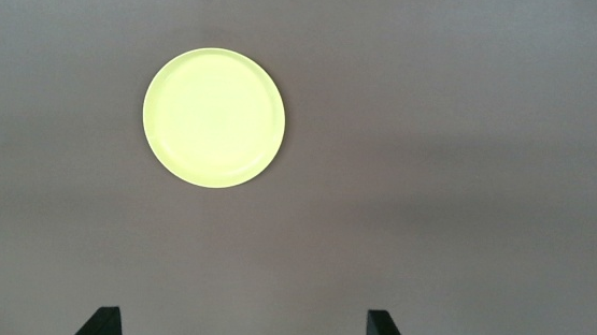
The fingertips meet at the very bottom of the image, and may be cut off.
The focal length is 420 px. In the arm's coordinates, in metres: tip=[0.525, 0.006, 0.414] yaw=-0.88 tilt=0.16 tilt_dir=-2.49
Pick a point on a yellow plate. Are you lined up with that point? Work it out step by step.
Yellow plate: pixel (214, 113)
Going straight down, the gripper lands at: (266, 131)
Gap right in the picture ≈ -0.068 m
Gap up in the picture ≈ 0.024 m
Picture right, in the arm's axes = (cos(yaw), sin(yaw)) = (cos(-0.88), sin(-0.88)) = (0.637, -0.771)
Picture up, in the arm's axes = (-sin(yaw), cos(yaw)) = (0.771, 0.637)
Move = gap right * picture right + gap up * picture up = -0.068 * (0.637, -0.771) + 0.024 * (0.771, 0.637) = (-0.025, 0.068) m
Target = tip + move = (0.525, 0.006) + (-0.025, 0.068) = (0.500, 0.074) m
Distance to move = sqrt((-0.025)^2 + 0.068^2) = 0.072 m
Lined up (within 0.02 m)? 0.072 >= 0.02, so no
